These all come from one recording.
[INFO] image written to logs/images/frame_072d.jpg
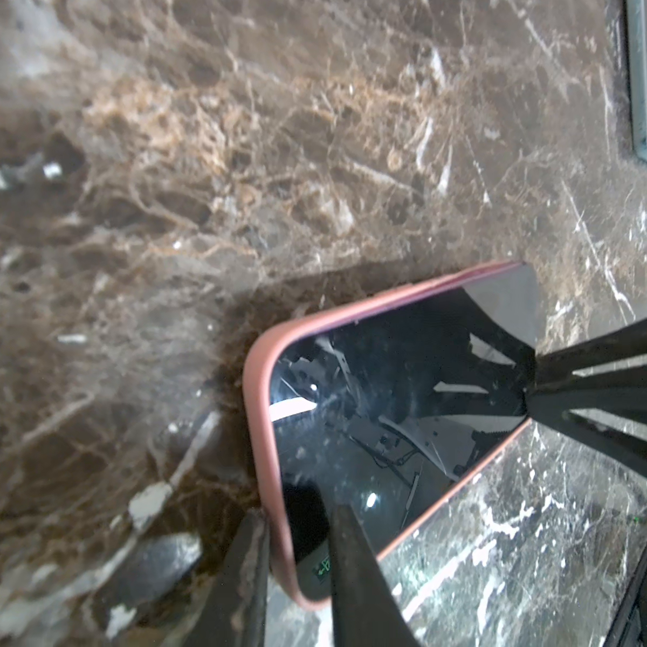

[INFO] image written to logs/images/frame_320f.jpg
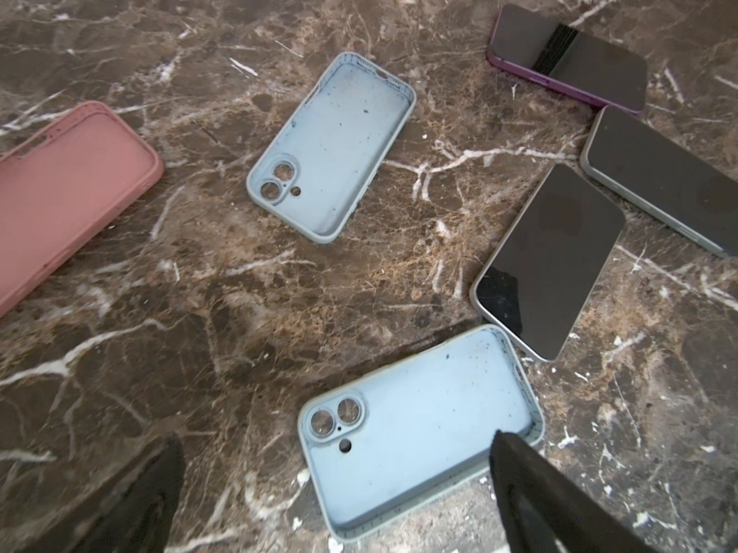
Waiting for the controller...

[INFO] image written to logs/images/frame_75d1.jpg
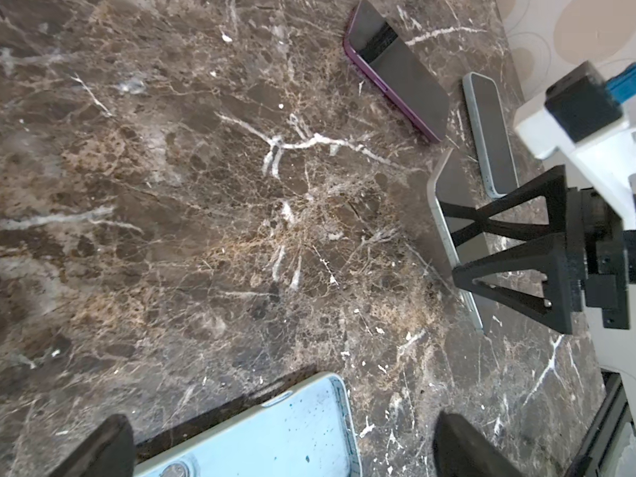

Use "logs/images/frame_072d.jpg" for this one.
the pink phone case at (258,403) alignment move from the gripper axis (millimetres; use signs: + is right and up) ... -9, +32
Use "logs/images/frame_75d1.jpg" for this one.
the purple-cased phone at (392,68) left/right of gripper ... right
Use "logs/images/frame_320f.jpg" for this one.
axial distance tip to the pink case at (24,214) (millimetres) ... 138
